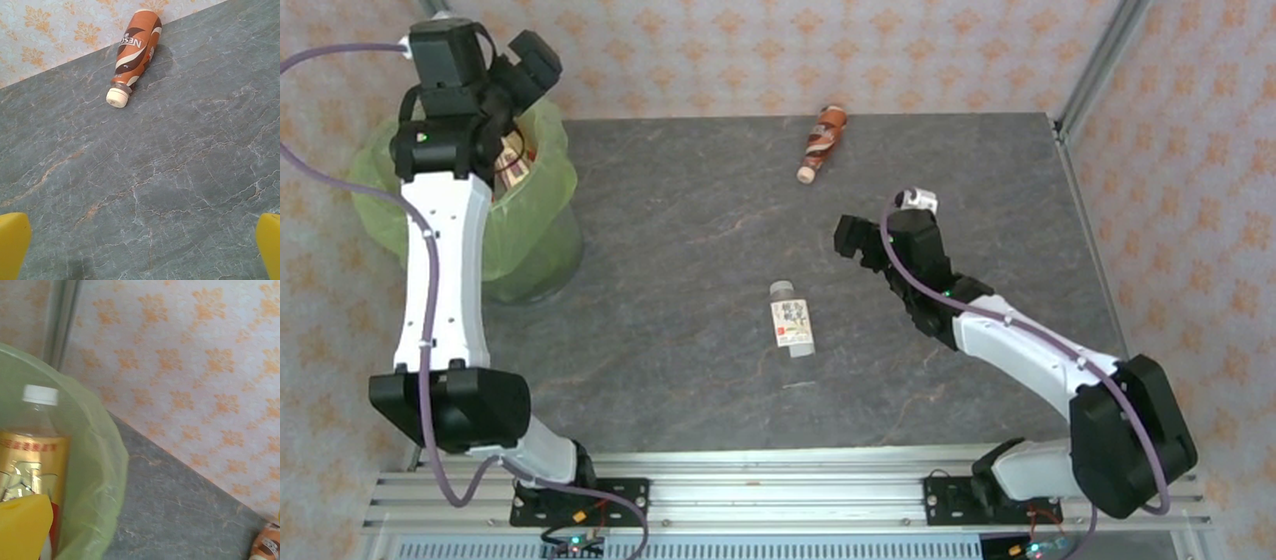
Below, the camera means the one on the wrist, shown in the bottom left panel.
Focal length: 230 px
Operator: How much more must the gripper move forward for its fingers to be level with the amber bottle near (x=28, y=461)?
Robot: Approx. 9.4 centimeters.
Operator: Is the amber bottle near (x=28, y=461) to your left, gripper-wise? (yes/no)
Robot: Yes
